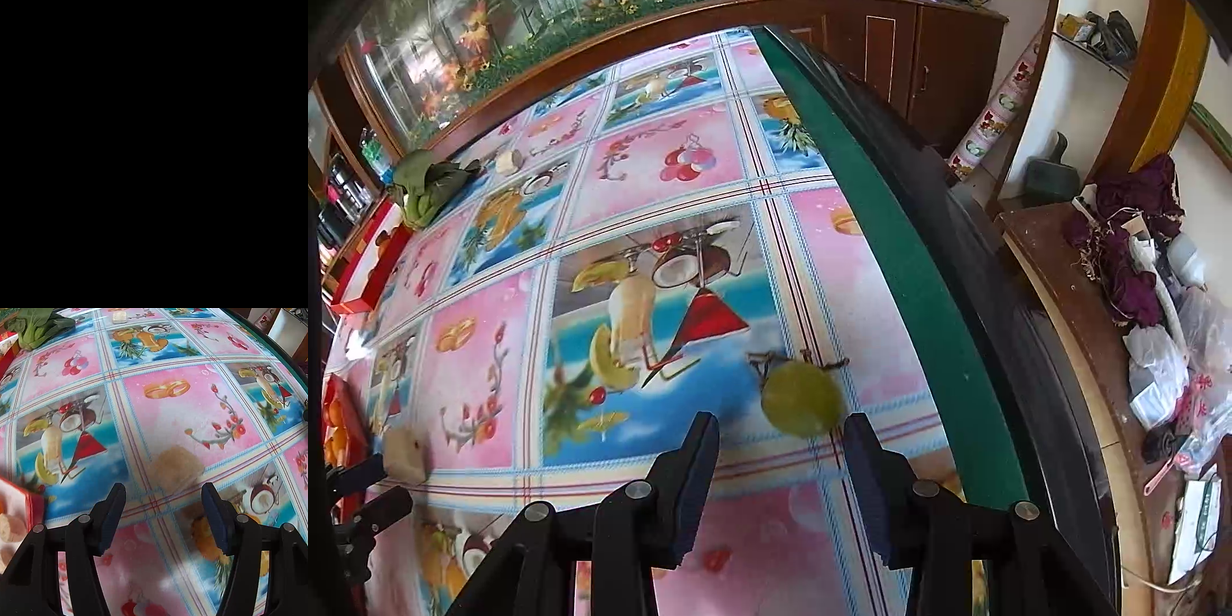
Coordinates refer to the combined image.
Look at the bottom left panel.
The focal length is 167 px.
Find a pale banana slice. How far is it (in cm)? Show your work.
Pixel: (177, 465)
Endpoints: (156, 457), (195, 484)
Apparent size = √((195 - 156)² + (484 - 457)²) = 47 px
Physical size ≈ 4.1 cm
Depth = focal length · physical size / apparent size = 167 · 4.1 / 47 = 14.6 cm
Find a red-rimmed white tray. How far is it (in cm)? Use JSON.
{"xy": [34, 506], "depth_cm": 9.2}
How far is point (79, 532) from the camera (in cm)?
6.3
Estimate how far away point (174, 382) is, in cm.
18.5
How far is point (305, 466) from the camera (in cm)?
15.4
